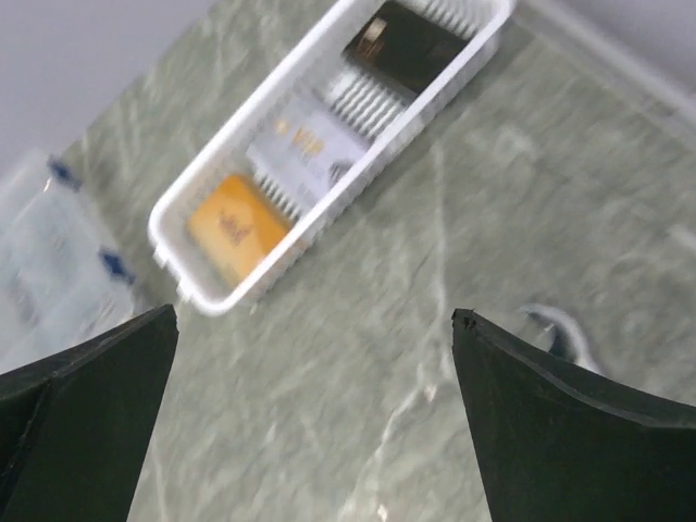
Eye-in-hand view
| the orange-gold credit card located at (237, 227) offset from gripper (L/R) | 2.3 inches left |
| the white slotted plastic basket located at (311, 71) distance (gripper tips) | 9.7 inches |
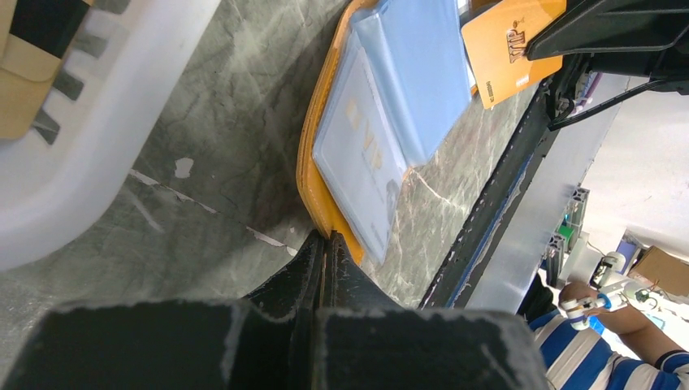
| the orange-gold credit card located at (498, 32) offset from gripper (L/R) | 3.6 inches right |
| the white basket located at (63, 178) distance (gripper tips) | 4.0 inches |
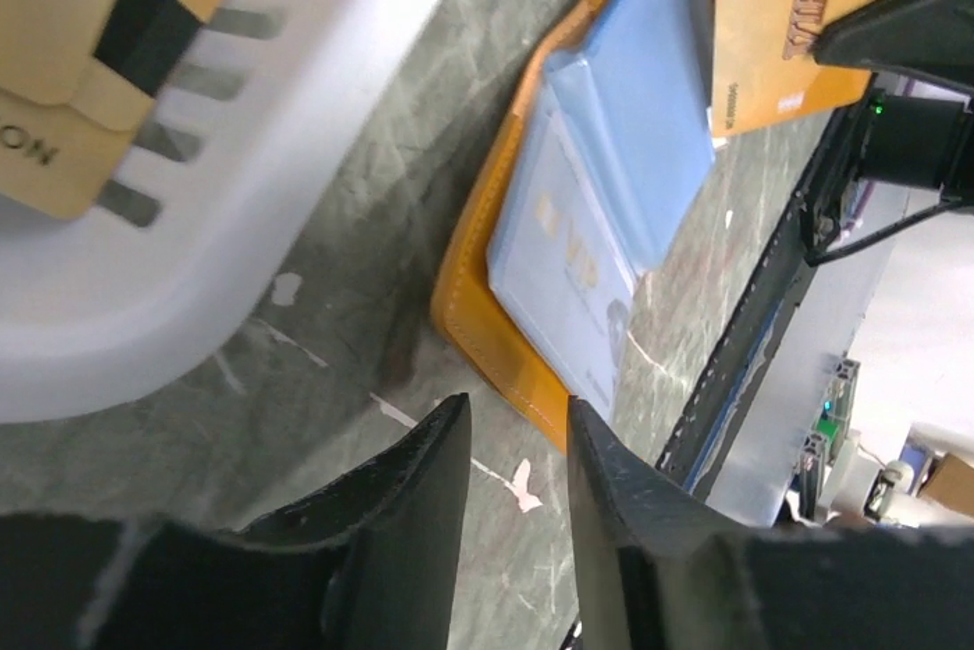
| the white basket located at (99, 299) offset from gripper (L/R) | 1.6 inches left |
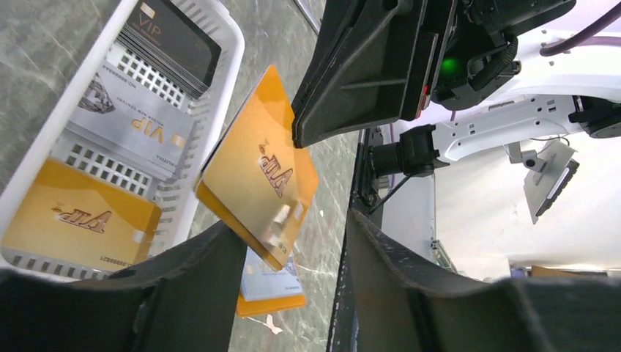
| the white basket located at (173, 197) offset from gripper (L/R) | 4.1 inches left |
